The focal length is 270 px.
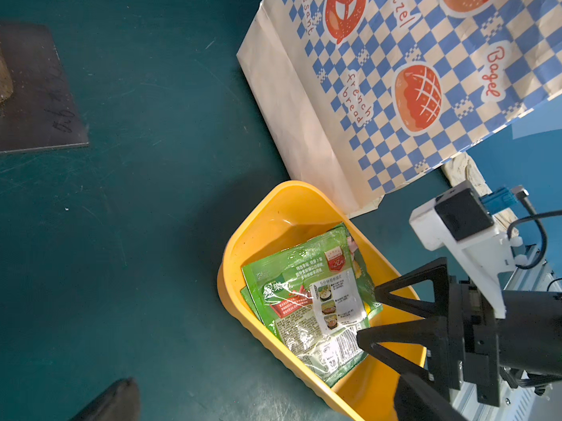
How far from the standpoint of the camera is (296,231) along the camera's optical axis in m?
0.347

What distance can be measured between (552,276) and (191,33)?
0.914 metres

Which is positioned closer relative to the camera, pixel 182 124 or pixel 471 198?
pixel 471 198

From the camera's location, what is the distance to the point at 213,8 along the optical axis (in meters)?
0.421

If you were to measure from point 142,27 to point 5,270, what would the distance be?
305 millimetres

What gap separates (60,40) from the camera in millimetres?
289

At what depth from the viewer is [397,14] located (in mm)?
245

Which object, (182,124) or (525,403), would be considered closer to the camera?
(182,124)

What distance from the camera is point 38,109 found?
0.823 feet

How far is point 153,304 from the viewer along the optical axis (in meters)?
0.242

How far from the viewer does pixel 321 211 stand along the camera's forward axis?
0.324 metres

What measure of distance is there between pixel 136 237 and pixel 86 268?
47 mm

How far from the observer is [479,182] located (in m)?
0.640

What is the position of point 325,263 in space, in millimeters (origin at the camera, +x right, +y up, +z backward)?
(50, -58, -309)

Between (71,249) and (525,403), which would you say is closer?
(71,249)

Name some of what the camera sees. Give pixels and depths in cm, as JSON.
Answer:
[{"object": "tray", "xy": [288, 207], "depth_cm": 32.8}]

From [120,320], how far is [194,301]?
6.4cm

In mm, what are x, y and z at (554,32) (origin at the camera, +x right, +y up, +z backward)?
(173, 106, -182)
